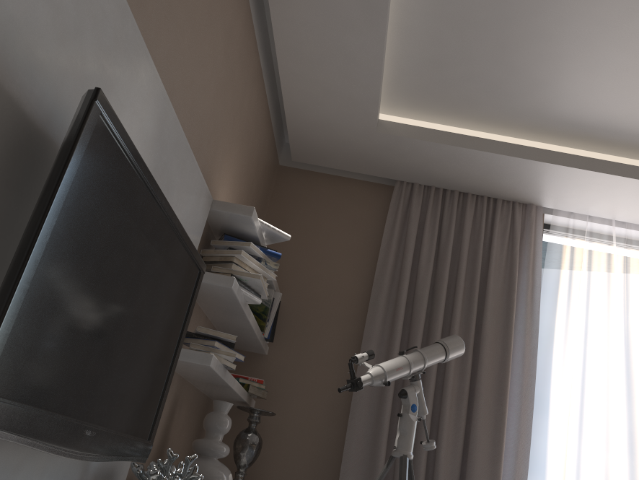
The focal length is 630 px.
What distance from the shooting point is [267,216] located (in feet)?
13.9

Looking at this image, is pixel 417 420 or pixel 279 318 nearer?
pixel 417 420

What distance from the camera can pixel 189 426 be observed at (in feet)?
10.9

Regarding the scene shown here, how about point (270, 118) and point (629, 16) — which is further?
point (270, 118)

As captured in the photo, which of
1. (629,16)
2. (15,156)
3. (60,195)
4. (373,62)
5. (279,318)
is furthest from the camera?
(279,318)

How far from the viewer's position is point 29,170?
1421 mm

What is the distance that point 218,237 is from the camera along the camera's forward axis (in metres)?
3.10

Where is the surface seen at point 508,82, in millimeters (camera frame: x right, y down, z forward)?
(1007, -840, 3311)

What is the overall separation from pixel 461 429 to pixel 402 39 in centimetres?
214

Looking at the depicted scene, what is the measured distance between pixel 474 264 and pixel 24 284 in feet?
10.2

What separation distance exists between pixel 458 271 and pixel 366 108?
3.84 ft

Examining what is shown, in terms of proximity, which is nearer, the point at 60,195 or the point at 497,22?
the point at 60,195

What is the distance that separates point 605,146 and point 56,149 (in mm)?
3138

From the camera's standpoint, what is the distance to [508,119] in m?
3.61

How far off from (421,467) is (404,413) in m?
0.60

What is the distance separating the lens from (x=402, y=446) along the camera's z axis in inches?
116

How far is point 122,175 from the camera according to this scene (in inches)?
61.1

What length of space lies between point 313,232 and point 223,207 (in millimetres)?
1438

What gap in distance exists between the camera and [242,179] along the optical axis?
3441 millimetres

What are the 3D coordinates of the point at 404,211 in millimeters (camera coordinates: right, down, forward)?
(557, -185, 4131)

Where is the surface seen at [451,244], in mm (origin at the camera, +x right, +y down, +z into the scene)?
(833, 28, 3960)

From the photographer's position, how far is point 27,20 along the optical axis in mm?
1314

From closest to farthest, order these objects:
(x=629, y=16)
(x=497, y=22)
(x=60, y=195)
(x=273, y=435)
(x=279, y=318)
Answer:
(x=60, y=195)
(x=629, y=16)
(x=497, y=22)
(x=273, y=435)
(x=279, y=318)
